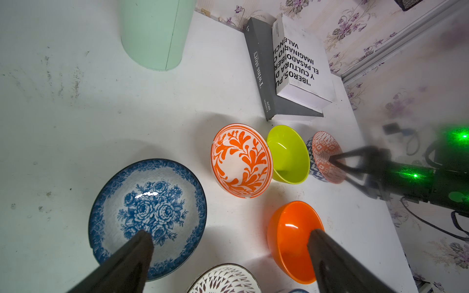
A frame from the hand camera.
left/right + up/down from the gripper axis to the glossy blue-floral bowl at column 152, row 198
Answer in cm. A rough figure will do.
left 11 cm, down 8 cm

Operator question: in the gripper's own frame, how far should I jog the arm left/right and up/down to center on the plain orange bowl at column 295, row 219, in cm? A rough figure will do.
right 12 cm, down 17 cm

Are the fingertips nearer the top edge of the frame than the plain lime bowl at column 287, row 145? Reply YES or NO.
NO

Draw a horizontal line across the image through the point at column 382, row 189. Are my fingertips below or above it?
below

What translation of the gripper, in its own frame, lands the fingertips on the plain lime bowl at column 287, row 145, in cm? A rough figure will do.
right 12 cm, down 8 cm, forward 26 cm

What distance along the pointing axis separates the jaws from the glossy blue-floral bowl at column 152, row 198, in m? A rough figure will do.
about 0.11 m

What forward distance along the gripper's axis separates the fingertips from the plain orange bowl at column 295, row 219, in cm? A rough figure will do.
about 15 cm

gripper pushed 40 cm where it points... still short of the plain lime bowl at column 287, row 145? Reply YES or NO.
NO

